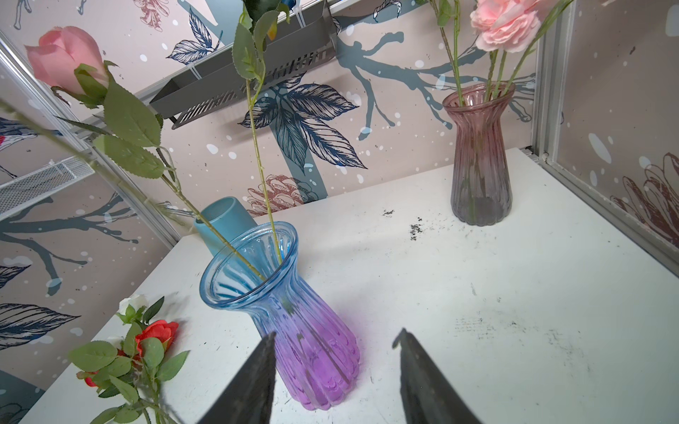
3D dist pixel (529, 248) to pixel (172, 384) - 64cm
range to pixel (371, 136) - 65cm
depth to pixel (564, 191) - 44cm
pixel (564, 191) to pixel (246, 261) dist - 56cm
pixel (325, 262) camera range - 52cm
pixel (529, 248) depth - 38cm
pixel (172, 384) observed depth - 42cm
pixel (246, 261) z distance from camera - 26cm
